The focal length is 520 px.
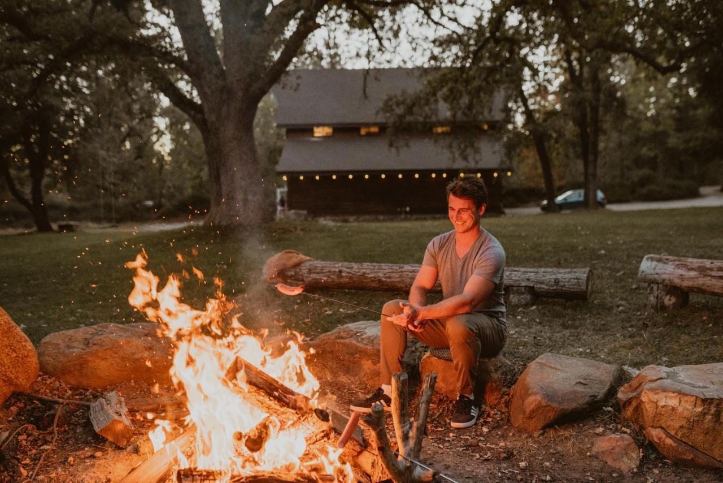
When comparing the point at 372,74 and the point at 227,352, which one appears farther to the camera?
the point at 372,74

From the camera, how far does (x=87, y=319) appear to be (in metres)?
7.30

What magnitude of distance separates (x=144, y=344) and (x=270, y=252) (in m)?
7.48

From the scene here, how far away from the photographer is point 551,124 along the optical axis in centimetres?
2658

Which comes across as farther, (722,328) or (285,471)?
(722,328)

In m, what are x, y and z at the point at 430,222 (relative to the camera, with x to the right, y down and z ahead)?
(2.95, -0.81, 22.17)

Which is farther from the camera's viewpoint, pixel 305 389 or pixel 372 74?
pixel 372 74

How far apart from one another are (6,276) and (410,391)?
10657mm

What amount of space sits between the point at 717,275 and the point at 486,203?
3692 millimetres

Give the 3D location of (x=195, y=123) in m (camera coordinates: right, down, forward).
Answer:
(-5.24, -3.72, 16.36)

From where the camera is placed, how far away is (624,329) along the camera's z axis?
6.27 meters

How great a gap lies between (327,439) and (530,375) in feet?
5.45

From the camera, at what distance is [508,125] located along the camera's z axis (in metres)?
26.5

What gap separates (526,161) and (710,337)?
138 ft

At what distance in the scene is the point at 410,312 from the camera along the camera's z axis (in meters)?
3.83

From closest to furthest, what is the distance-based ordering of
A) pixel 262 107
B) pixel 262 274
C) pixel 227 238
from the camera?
1. pixel 262 274
2. pixel 227 238
3. pixel 262 107

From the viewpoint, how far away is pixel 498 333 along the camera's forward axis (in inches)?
160

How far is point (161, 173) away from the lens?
41.5m

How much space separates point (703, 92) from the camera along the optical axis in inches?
882

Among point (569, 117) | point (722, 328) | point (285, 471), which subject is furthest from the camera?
point (569, 117)

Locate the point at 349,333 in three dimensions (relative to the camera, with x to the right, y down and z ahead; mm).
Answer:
(-117, 893, 5027)

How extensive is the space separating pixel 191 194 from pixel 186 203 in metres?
2.14

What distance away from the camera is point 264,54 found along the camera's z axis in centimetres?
1424
